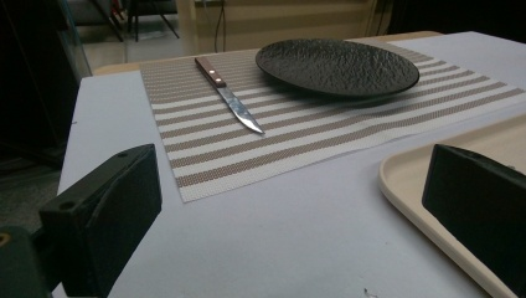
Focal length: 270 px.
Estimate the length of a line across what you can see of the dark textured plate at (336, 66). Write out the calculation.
True span ≈ 20.1 cm
Edges: (255, 57), (418, 77)
Span in the image = √((418 − 255)² + (77 − 57)²) = 164 px
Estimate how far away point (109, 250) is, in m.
0.064
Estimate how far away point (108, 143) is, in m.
0.232
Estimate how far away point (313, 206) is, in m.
0.184
